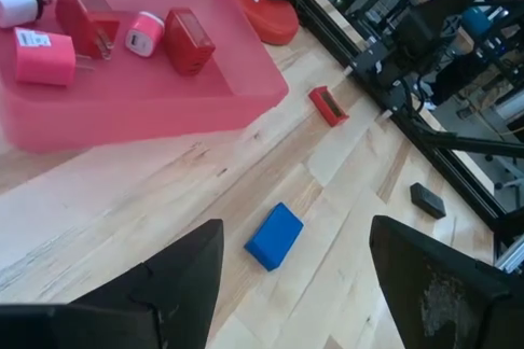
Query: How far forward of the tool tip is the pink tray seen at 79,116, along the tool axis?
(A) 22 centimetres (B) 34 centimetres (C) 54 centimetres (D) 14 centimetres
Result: D
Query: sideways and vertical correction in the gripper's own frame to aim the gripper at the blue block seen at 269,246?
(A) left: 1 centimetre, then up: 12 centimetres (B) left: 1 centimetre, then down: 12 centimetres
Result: B
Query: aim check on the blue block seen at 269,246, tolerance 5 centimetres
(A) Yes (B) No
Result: B
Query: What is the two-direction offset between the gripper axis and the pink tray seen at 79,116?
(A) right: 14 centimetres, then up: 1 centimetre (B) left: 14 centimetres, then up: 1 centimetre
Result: B
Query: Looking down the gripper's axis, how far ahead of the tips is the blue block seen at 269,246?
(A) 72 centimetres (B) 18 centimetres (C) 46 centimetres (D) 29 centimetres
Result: B
